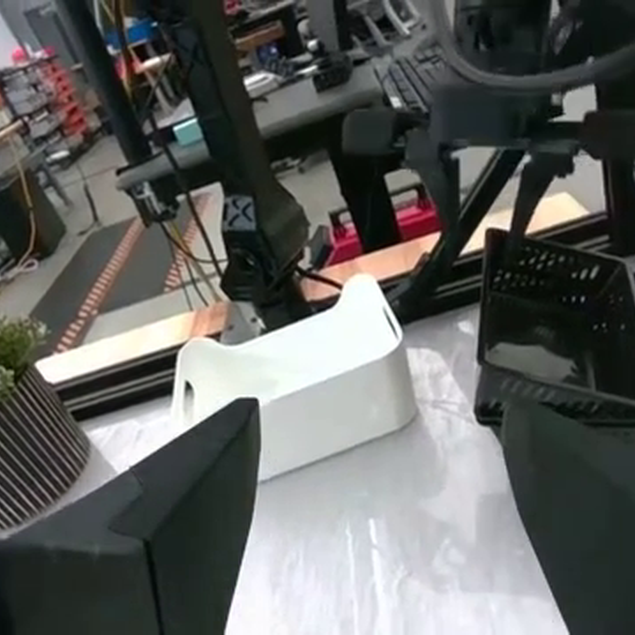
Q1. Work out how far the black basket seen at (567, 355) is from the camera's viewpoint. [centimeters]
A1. ~44.7 cm

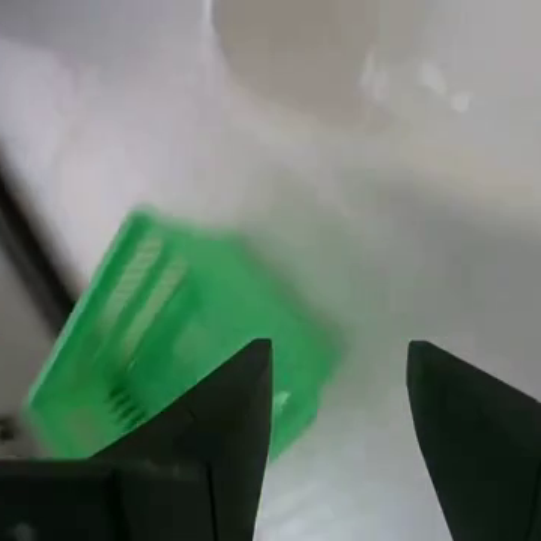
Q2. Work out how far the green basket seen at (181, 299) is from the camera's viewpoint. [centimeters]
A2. ~27.5 cm

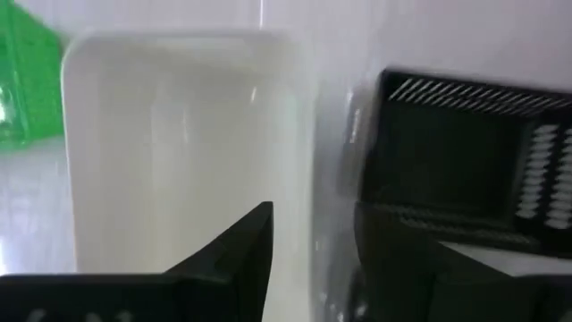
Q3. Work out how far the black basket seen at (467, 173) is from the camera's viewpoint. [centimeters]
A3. ~25.4 cm

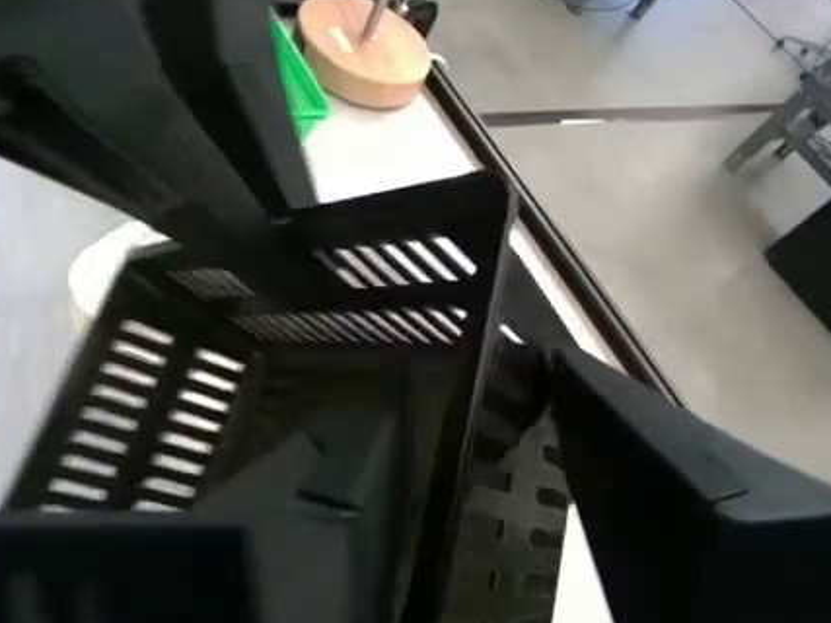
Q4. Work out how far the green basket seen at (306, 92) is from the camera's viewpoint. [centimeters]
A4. ~50.4 cm

